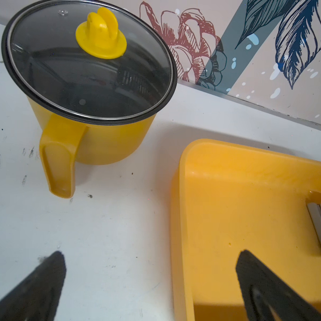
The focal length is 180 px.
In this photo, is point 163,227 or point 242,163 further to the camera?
point 242,163

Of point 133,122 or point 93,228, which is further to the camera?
point 93,228

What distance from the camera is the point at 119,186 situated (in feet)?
0.854

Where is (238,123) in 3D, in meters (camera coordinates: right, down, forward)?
(0.169, -0.078, 0.405)

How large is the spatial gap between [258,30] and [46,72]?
0.384 metres

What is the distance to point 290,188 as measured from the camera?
1.206ft

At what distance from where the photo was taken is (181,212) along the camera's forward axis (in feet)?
0.656

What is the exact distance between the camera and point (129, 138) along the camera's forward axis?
0.206 m

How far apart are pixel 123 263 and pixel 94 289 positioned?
0.040 m

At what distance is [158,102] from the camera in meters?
0.184

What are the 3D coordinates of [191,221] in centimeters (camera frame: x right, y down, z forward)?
(4.5, 8.5, 27.2)

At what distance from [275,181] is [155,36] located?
0.314 meters

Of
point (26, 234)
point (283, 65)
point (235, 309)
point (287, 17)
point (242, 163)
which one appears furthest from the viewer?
point (283, 65)

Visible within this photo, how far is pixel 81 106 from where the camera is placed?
0.151m

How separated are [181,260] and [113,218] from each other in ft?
0.346

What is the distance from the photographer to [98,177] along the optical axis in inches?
10.03

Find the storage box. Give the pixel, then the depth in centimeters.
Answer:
[242, 194], 32.2 centimeters

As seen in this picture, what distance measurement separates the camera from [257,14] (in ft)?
1.080
